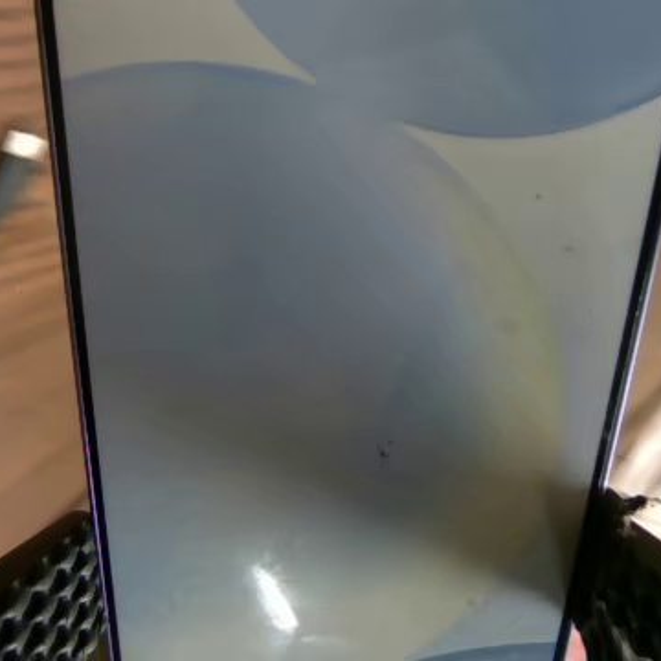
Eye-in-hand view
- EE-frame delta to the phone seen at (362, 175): 0.6 centimeters to the right / 5.9 centimeters up / 0.4 centimeters back
